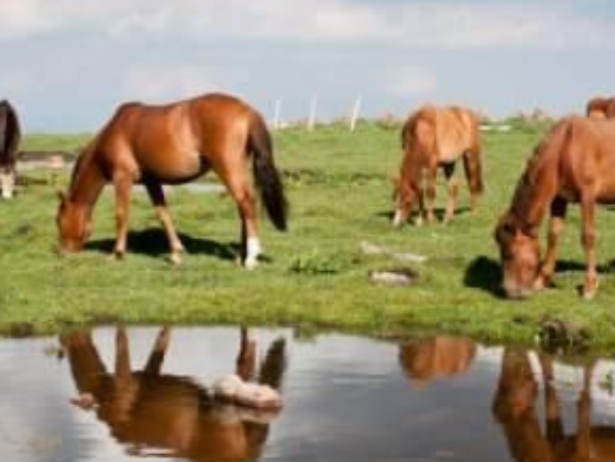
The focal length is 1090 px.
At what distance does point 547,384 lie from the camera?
41.0 feet

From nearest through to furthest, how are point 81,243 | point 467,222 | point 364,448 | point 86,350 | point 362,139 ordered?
point 364,448
point 86,350
point 81,243
point 467,222
point 362,139

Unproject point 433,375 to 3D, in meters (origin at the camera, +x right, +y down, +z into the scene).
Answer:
(1.48, 1.71, 13.01)

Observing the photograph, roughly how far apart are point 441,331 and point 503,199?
48.3 ft

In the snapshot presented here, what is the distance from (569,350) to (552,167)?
3.73 m

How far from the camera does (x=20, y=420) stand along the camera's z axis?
10935mm

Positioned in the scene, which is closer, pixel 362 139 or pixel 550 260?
pixel 550 260

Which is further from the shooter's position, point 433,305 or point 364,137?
point 364,137

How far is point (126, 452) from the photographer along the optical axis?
9.99 m

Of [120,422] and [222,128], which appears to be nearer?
[120,422]

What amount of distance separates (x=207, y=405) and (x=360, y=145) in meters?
34.4

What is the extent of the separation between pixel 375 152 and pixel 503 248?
87.1 ft

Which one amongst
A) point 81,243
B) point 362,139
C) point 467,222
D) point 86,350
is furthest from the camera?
point 362,139

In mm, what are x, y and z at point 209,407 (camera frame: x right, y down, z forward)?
(-1025, 1846, 11510)

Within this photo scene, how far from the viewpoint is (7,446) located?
1012 cm

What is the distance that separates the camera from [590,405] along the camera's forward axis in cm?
1165

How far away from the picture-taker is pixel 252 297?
1699 cm

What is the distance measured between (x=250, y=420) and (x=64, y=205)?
11222mm

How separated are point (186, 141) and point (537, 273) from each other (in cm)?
699

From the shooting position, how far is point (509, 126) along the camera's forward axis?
5209cm

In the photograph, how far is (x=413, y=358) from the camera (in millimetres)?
13840

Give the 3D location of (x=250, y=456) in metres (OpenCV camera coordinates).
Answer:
(-0.52, 2.03, 9.91)

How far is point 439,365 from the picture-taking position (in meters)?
13.5
